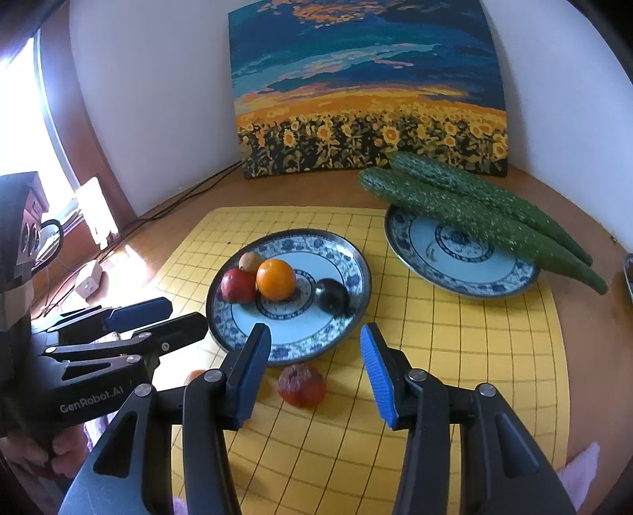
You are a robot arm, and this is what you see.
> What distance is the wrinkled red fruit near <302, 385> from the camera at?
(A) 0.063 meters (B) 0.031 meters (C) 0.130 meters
(C) 0.130 meters
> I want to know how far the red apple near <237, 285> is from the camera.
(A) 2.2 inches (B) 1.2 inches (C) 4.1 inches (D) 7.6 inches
(D) 7.6 inches
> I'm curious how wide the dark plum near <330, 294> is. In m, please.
0.026 meters
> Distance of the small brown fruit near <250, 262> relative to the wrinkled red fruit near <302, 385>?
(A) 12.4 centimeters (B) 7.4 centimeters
(A) 12.4 centimeters
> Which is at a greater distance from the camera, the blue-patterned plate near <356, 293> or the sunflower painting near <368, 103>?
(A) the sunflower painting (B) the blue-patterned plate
(A) the sunflower painting
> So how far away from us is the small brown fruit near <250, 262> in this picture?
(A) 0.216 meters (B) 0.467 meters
(A) 0.216 meters
